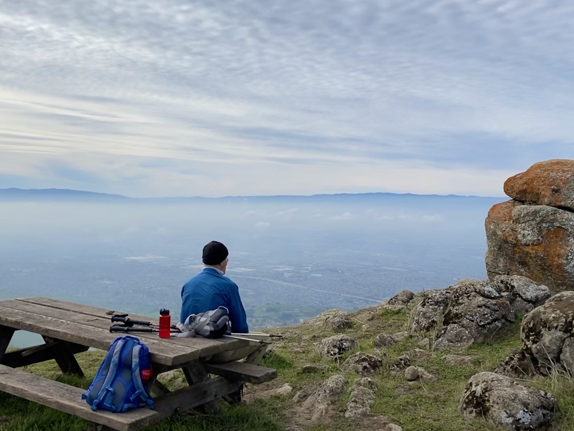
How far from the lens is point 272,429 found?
6.23 m

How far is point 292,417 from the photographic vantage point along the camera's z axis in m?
6.68

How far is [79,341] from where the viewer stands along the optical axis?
19.7 feet

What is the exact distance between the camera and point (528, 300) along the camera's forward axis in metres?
10.4

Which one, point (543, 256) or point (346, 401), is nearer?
point (346, 401)

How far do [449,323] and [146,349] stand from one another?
21.7 ft

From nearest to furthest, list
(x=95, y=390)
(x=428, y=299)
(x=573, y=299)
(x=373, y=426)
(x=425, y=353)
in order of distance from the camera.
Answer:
(x=95, y=390), (x=373, y=426), (x=573, y=299), (x=425, y=353), (x=428, y=299)

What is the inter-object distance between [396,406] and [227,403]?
7.65 ft

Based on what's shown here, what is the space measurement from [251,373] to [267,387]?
2027 mm

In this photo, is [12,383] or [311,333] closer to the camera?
[12,383]

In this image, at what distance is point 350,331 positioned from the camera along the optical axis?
11.6m

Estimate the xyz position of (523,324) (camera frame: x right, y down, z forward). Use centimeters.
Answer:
(382, 176, 786)

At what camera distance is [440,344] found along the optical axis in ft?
31.1

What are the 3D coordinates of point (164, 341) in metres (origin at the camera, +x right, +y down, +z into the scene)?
(-1.40, 1.44, 5.80)

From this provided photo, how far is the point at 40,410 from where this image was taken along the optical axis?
20.9 ft

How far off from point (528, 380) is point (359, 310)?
7343 millimetres

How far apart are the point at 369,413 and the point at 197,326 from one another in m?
2.61

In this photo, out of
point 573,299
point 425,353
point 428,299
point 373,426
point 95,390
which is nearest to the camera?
point 95,390

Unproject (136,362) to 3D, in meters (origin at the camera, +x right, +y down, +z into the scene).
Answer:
(-1.54, 1.51, 5.19)

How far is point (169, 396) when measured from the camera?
5.61m

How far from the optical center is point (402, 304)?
43.9ft

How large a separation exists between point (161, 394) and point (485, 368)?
5.25m

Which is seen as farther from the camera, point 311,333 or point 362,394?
point 311,333
